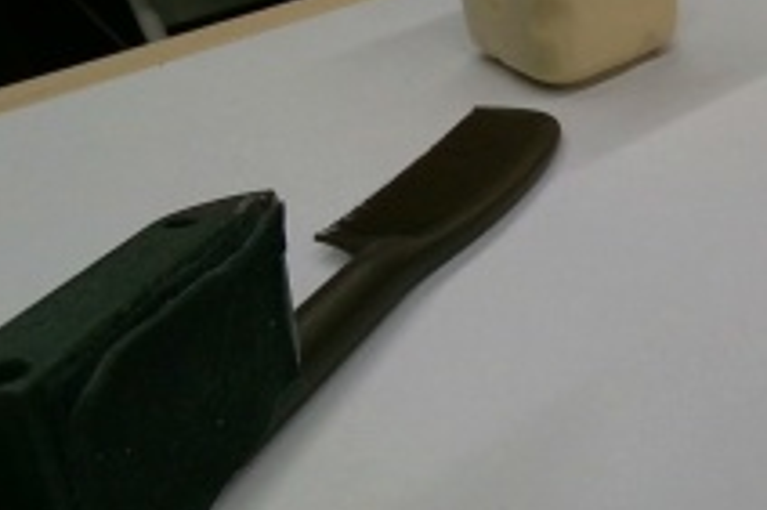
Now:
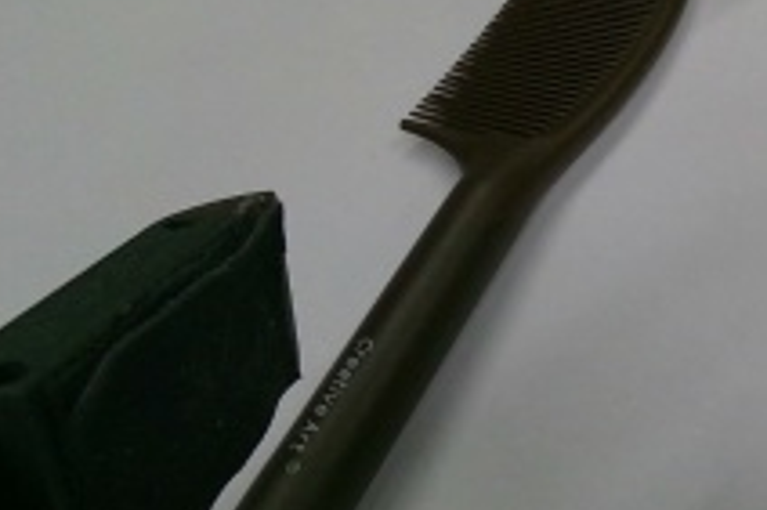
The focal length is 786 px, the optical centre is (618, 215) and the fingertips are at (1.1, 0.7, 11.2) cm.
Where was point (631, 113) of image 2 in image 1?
[500, 228]
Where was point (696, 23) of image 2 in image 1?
[560, 172]
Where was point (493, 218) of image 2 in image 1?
[364, 294]
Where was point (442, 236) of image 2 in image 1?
[320, 304]
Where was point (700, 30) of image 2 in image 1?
[562, 176]
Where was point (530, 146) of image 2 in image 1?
[407, 242]
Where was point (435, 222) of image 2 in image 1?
[320, 289]
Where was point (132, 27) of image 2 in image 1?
[120, 185]
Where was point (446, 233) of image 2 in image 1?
[324, 301]
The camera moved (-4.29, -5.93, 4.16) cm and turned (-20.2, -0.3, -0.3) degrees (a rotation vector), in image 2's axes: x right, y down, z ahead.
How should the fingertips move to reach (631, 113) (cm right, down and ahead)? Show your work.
Same point in image 1: (500, 228)
Lens distortion: small
Corrected for the turn = (500, 228) rotated by (20.2, 0.3, 0.3) degrees = (498, -60)
Shift in y = -60 - 113 = -173 px
Pixels from centre = -60 - 215 = -275 px
Depth = (focal length * move down - pixels from centre * move ahead) / shift = (786 * (-5.93) - (-275) * 4.16) / (-173) = (-4660.98 - (-1144)) / (-173) = -3516.98 / (-173) = 20.3 cm
Right of the camera = (x - centre x) * depth / focal length = (631 - 618) * 20.3 / 786 = 0.3 cm
Down from the camera = (y - centre y) * depth / focal length = (113 - 215) * 20.3 / 786 = -2.6 cm
From the fingertips = (right, down, depth) - fingertips = (0.3, -2.6, 20.3) - (1.1, 0.7, 11.2) = (-0.8, -3.3, 9.1) cm
Between the fingers? no
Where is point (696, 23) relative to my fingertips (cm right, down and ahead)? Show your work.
Same point in image 1: (560, 172)
Lens distortion: small
Corrected for the turn = (560, 172) rotated by (20.2, 0.3, 0.3) degrees = (560, -124)
Shift in y = -124 - 23 = -147 px
Pixels from centre = -124 - 215 = -339 px
Depth = (focal length * move down - pixels from centre * move ahead) / shift = (786 * (-5.93) - (-339) * 4.16) / (-147) = (-4660.98 - (-1410.24)) / (-147) = -3250.74 / (-147) = 22.1 cm
Right of the camera = (x - centre x) * depth / focal length = (696 - 618) * 22.1 / 786 = 2.2 cm
Down from the camera = (y - centre y) * depth / focal length = (23 - 215) * 22.1 / 786 = -5.4 cm
From the fingertips = (right, down, depth) - fingertips = (2.2, -5.4, 22.1) - (1.1, 0.7, 11.2) = (1.1, -6.1, 10.9) cm
Between the fingers? no
